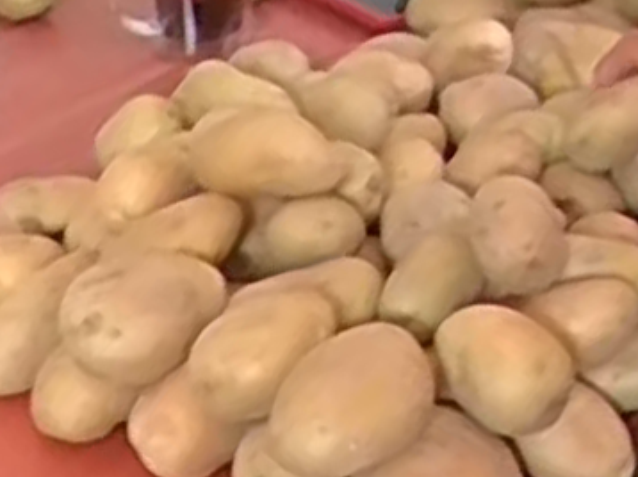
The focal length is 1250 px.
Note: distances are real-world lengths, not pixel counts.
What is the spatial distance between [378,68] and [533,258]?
0.292m

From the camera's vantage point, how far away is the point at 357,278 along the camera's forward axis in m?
0.565

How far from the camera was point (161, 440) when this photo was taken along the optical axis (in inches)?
20.73

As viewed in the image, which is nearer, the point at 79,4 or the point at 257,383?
the point at 257,383

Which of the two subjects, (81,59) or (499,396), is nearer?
(499,396)

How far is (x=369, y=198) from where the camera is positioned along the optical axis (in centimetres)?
63.6

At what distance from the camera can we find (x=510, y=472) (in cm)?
49.9

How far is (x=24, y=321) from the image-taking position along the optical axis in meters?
0.577

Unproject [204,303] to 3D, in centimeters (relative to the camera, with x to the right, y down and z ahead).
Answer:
(-5.1, 2.9, 54.7)

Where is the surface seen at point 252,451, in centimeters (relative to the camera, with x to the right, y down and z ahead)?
(-2.7, 8.7, 51.0)

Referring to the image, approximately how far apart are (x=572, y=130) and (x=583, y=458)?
0.240 m

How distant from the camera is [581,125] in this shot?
2.304 feet

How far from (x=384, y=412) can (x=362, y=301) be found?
92 millimetres

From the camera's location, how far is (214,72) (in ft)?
2.368

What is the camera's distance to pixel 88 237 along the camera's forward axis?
658 millimetres

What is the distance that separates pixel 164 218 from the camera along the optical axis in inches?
23.68

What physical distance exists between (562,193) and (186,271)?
0.778 ft

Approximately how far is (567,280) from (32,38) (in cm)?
50.8

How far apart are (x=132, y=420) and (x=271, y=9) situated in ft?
1.659

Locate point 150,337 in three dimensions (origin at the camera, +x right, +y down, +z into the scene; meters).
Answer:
(-0.072, 0.042, 0.532)
